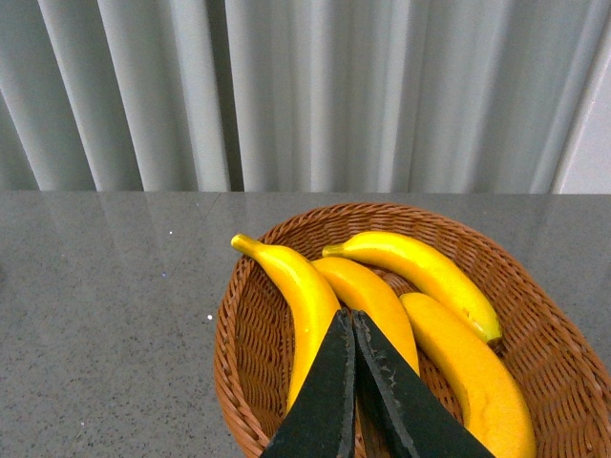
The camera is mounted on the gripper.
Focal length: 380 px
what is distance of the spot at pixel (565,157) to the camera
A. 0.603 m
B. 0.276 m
A. 0.603 m
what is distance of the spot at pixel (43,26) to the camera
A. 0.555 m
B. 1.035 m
A. 0.555 m
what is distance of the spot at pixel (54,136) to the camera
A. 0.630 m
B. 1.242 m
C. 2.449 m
A. 0.630 m
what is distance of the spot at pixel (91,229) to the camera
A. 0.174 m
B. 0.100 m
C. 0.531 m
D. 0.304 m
C. 0.531 m
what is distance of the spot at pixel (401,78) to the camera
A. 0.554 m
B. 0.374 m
A. 0.554 m
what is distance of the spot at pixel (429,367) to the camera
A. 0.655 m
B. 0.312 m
B. 0.312 m
